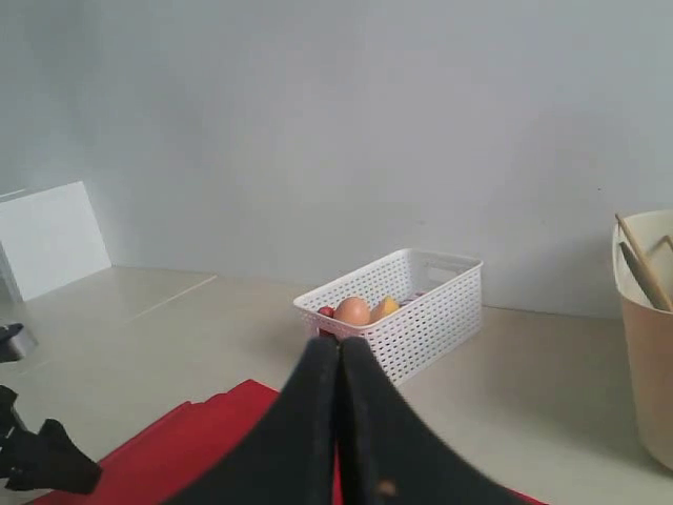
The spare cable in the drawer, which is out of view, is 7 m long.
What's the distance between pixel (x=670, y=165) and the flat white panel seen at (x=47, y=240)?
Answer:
1276 millimetres
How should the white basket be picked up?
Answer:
Grip it by the rim and keep it level.
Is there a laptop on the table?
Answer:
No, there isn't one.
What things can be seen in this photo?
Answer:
White basket with round items, red cloth, tall beige container, white panel, black gripper parts, table, grey wall.
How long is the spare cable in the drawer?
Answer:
7 m
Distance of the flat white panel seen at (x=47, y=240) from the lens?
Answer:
1270 millimetres
